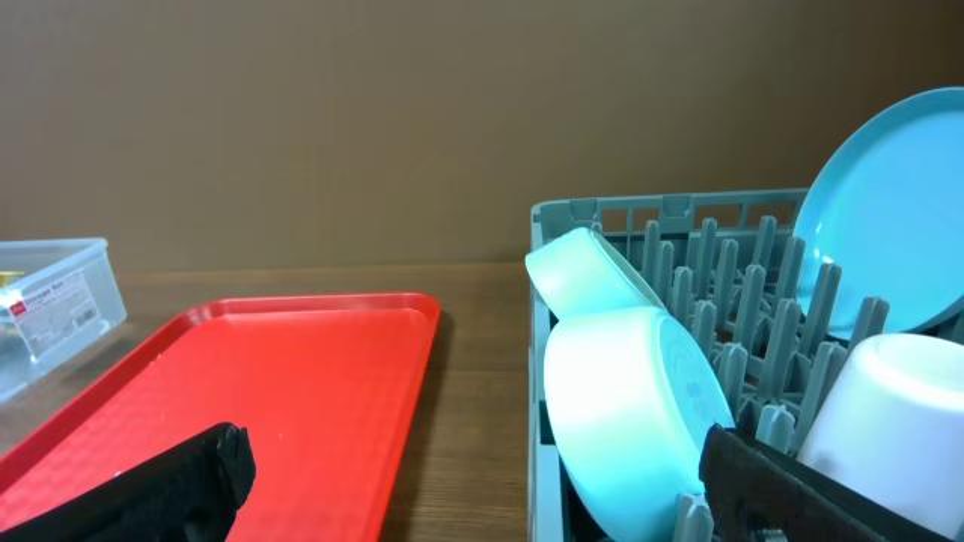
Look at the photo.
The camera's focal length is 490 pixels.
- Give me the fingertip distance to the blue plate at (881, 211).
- 17 in away.
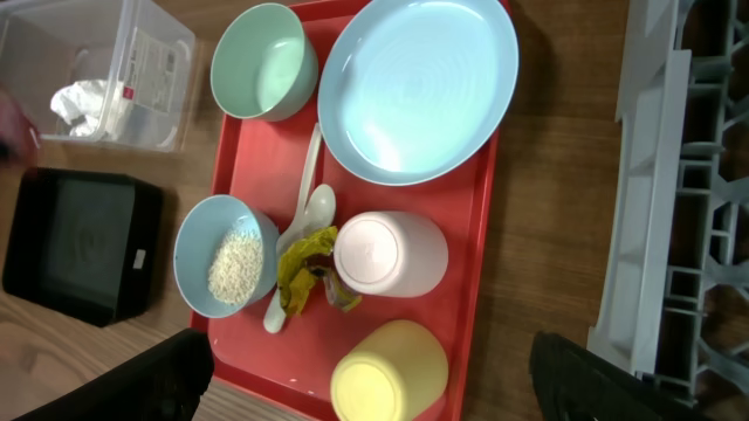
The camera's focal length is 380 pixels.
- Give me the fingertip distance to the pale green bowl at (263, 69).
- 16 in away.
